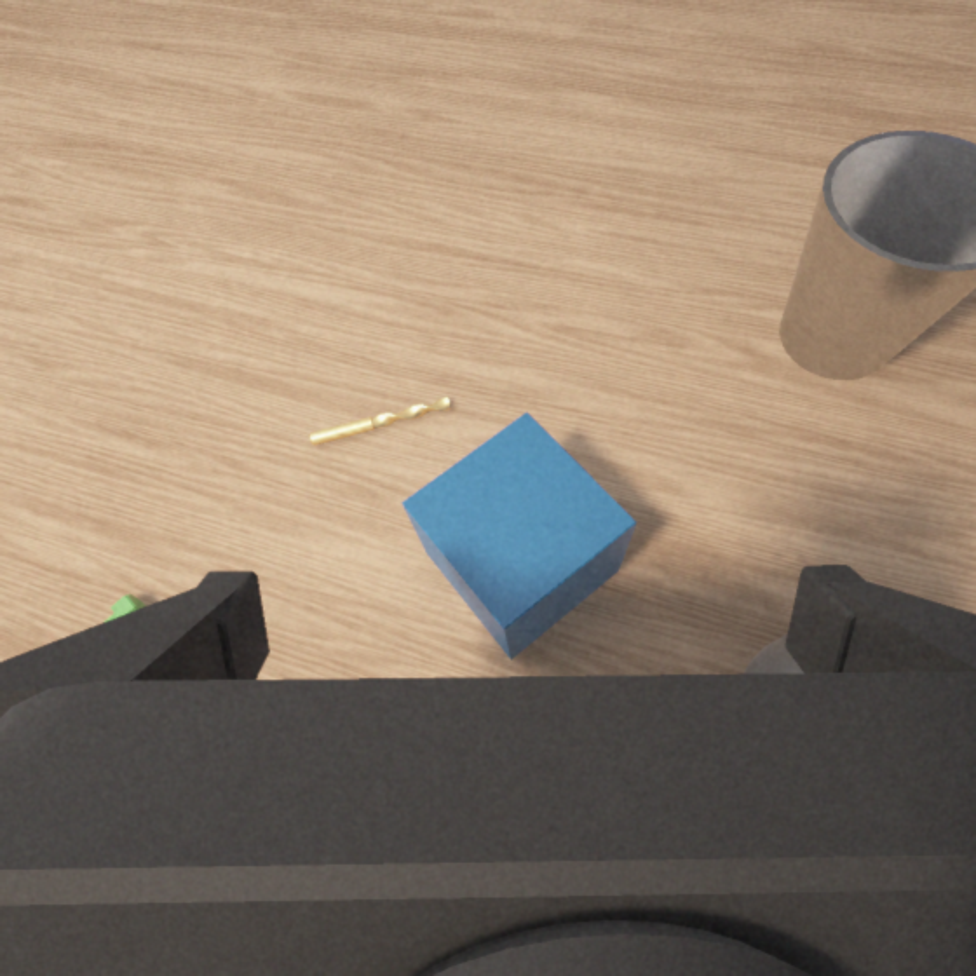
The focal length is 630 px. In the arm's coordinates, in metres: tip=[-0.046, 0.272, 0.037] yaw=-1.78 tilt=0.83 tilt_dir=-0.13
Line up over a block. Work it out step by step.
Block: at (520, 532)
Spot straight below the gripper: (533, 690)
Error right in the image ≈ -0.002 m
Error up in the image ≈ 0.044 m
Image right, in the arm's axes = (cos(yaw), sin(yaw)) = (cos(-1.78), sin(-1.78)) = (-0.208, -0.978)
Image up, in the arm's axes = (-sin(yaw), cos(yaw)) = (0.978, -0.208)
Move = error right × image right + error up × image up = -0.002 × (-0.208, -0.978) + 0.044 × (0.978, -0.208) = (0.043, -0.007) m
Target = tip + move = (-0.046, 0.272) + (0.043, -0.007) = (-0.003, 0.265) m
Distance to move = √(0.043² + (-0.007)²) = 0.044 m
Already lined up (within 0.02 m)? 0.044 ≥ 0.02, so no
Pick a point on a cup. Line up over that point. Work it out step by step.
Cup: at (872, 286)
Spot straight below the gripper: (533, 690)
Error right in the image ≈ 0.129 m
Error up in the image ≈ 0.131 m
Image right, in the arm's axes = (cos(yaw), sin(yaw)) = (cos(-1.78), sin(-1.78)) = (-0.208, -0.978)
Image up, in the arm's axes = (-sin(yaw), cos(yaw)) = (0.978, -0.208)
Move = error right × image right + error up × image up = 0.129 × (-0.208, -0.978) + 0.131 × (0.978, -0.208) = (0.101, -0.153) m
Target = tip + move = (-0.046, 0.272) + (0.101, -0.153) = (0.055, 0.119) m
Distance to move = √(0.101² + (-0.153)²) = 0.183 m
Already lined up (within 0.02 m)? 0.183 ≥ 0.02, so no
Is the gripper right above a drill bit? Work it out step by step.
Drill bit: at (375, 422)
Spot straight below the gripper: (533, 690)
Error right in the image ≈ -0.068 m
Error up in the image ≈ 0.119 m
Image right, in the arm's axes = (cos(yaw), sin(yaw)) = (cos(-1.78), sin(-1.78)) = (-0.208, -0.978)
Image up, in the arm's axes = (-sin(yaw), cos(yaw)) = (0.978, -0.208)
Move = error right × image right + error up × image up = -0.068 × (-0.208, -0.978) + 0.119 × (0.978, -0.208) = (0.131, 0.042) m
Target = tip + move = (-0.046, 0.272) + (0.131, 0.042) = (0.085, 0.314) m
Distance to move = √(0.131² + 0.042²) = 0.138 m
Lined up (within 0.02 m)? 0.138 ≥ 0.02, so no
